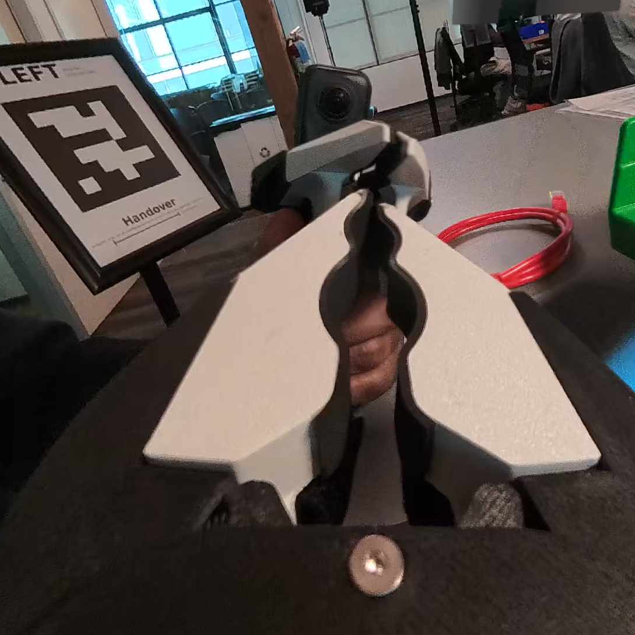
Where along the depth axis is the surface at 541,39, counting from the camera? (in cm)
338.1 cm
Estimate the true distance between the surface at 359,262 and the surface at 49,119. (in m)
0.570 m
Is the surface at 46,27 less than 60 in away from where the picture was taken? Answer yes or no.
no
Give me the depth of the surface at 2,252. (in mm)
2359 mm
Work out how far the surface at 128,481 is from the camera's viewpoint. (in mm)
70 mm
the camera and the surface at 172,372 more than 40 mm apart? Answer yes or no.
yes
